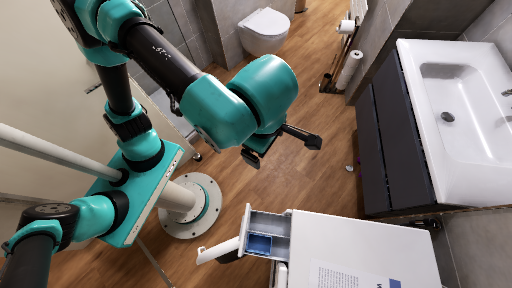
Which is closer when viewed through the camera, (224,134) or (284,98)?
(224,134)

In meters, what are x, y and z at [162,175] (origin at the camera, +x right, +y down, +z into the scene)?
(-0.434, 0.146, 0.837)

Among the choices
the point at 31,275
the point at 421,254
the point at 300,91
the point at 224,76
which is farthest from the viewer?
the point at 224,76

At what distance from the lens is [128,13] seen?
0.259 metres

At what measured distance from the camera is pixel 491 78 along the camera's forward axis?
873mm

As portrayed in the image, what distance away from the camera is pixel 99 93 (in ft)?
2.795

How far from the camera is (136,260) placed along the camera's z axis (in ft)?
4.621

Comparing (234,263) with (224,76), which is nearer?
(234,263)

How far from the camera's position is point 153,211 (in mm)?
1562

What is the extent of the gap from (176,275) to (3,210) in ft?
3.385

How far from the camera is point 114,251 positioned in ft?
4.737

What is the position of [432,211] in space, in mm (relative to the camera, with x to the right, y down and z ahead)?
(797, 305, 815)

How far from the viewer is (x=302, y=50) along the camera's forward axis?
91.90 inches

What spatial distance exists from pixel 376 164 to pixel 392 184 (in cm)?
19.3

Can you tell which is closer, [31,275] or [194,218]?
[31,275]

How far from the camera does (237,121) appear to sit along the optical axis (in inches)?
8.54

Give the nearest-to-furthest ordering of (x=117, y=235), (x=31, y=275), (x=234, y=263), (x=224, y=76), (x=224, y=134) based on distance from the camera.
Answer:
(x=224, y=134) → (x=31, y=275) → (x=117, y=235) → (x=234, y=263) → (x=224, y=76)

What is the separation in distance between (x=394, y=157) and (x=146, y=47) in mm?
1147

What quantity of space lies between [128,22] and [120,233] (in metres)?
0.802

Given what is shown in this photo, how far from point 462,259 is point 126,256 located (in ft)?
6.465

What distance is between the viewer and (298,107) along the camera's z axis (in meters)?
1.951

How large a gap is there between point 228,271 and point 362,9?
2.411 metres

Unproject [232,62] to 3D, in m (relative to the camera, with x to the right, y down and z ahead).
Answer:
(-0.286, -0.992, 2.198)
